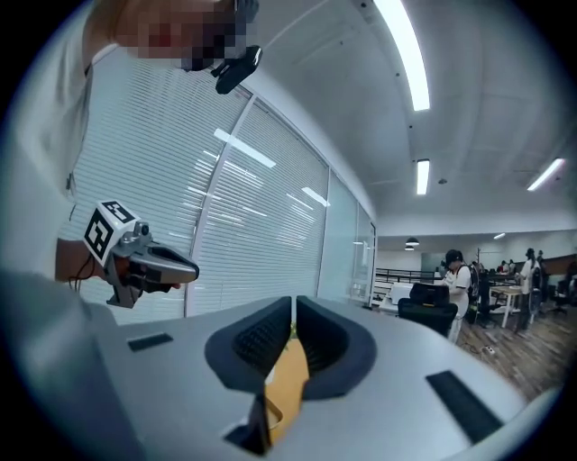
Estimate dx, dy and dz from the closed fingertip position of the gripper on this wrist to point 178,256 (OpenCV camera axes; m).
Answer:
(-0.181, -0.009, 0.080)

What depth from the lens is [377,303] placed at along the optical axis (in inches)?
137.09

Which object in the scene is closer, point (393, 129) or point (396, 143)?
point (393, 129)

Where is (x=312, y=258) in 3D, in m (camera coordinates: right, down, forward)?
(0.200, 0.275, 1.264)

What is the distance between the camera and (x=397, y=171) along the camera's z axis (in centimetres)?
288.1

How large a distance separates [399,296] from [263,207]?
2058 millimetres

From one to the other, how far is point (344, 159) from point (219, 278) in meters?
2.36

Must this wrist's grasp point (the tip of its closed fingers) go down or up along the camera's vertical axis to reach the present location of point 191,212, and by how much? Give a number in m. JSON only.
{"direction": "up", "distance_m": 0.139}

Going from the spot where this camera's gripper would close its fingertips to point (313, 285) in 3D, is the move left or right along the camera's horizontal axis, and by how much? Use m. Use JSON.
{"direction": "right", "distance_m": 0.223}

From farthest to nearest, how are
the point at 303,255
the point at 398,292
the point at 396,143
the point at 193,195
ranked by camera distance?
the point at 396,143, the point at 398,292, the point at 303,255, the point at 193,195

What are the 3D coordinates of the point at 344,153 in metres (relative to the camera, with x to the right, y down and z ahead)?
(0.913, -1.306, 2.060)

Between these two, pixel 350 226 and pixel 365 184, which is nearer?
pixel 350 226

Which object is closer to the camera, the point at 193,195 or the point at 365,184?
the point at 193,195

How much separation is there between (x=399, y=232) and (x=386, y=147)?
2521mm

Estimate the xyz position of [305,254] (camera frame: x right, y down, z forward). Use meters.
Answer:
(0.123, 0.217, 1.185)

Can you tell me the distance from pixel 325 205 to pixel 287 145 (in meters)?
0.73

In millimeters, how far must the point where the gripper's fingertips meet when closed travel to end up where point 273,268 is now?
855

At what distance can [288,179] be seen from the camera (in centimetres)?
104.9

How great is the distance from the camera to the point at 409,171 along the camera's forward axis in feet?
8.98

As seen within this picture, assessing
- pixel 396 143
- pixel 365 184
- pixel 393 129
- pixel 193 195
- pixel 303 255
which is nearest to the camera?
pixel 193 195

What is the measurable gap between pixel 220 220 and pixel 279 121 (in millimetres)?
976

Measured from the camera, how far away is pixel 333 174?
164.4cm

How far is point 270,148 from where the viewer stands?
0.93m

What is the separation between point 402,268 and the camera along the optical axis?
475.5 cm

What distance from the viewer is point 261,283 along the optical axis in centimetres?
84.4

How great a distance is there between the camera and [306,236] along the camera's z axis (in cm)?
120.7

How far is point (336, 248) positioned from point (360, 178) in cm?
190.8
